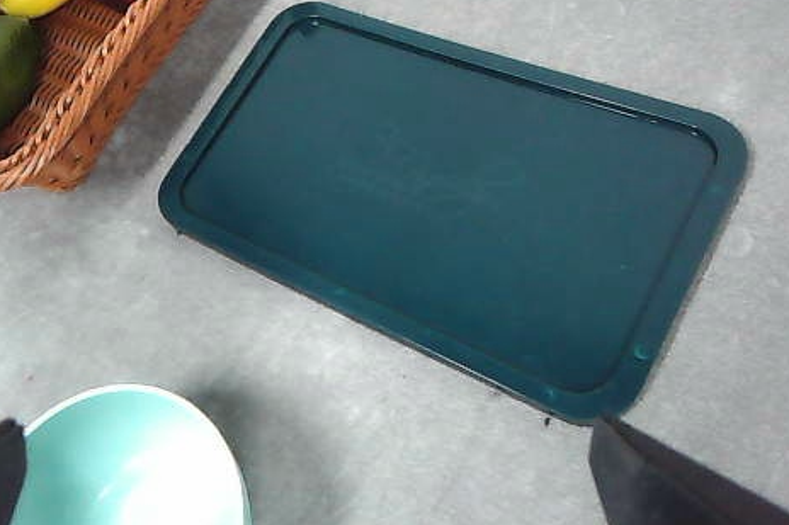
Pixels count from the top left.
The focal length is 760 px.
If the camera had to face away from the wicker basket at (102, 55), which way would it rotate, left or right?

right

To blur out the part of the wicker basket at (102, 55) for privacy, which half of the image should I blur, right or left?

left

